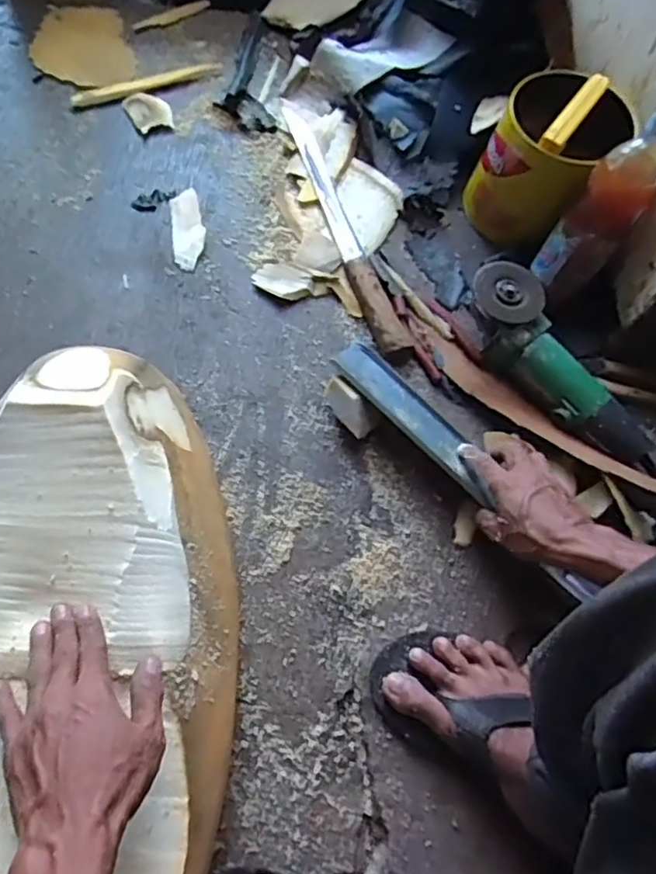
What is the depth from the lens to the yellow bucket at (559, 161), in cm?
78.5
